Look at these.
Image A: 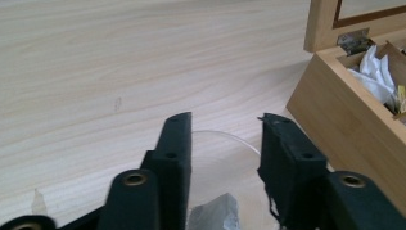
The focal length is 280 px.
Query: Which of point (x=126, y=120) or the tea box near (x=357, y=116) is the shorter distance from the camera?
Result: the tea box near (x=357, y=116)
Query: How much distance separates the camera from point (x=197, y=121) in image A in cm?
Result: approximately 27.4 centimeters
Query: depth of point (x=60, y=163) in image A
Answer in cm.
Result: approximately 23.3 centimeters
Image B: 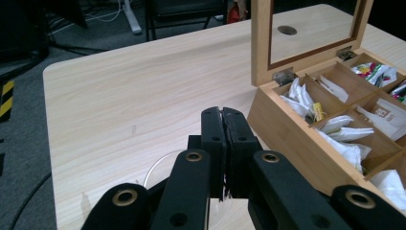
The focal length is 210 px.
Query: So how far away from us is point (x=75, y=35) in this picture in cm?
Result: approximately 165.1 centimeters
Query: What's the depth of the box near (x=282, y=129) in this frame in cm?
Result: approximately 26.3 centimeters
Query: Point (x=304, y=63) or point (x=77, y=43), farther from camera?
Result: point (x=77, y=43)
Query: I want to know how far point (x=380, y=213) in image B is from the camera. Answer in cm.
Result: approximately 5.1 centimeters
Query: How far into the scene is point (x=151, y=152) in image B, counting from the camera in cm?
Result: approximately 28.7 centimeters
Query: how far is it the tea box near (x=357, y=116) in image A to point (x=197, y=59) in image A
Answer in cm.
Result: approximately 18.3 centimeters
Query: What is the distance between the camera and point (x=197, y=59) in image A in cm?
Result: approximately 33.0 centimeters
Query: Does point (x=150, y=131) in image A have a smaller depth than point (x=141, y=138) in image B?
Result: yes
